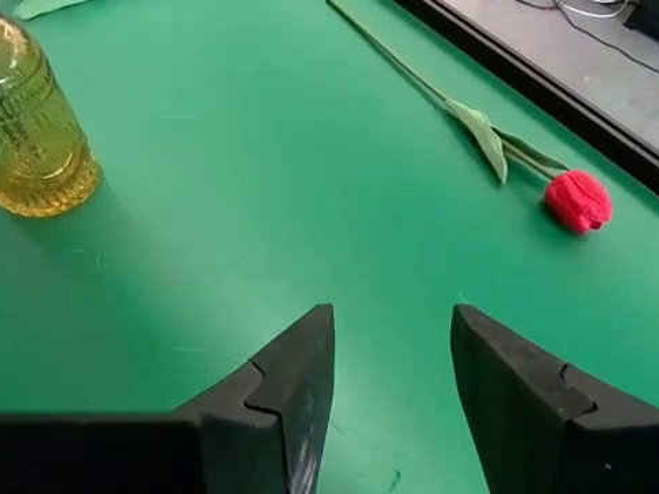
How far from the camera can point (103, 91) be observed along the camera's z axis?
35.3 cm

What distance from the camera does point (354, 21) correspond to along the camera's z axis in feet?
1.424

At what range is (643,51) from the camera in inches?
83.39

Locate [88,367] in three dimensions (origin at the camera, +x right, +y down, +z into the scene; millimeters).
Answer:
(-126, 63, 238)

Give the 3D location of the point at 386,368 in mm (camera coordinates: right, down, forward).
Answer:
(33, 69, 250)

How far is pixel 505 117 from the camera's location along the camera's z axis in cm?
37.8

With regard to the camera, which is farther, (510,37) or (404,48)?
(510,37)

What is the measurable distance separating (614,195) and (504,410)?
1.100 feet

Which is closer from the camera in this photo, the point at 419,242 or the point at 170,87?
the point at 419,242

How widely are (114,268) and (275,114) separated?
168 mm

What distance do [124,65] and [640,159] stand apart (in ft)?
1.398

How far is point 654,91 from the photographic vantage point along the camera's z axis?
1.941 metres

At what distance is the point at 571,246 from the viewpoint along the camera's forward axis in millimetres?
307

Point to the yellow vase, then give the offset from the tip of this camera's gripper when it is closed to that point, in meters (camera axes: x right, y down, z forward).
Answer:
(11, 117), offset (-0.176, -0.085, 0.123)

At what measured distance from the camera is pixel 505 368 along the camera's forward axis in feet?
0.238

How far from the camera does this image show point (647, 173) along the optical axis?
1.122 ft

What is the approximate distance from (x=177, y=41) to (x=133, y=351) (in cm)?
28.1

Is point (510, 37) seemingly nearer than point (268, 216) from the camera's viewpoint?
No
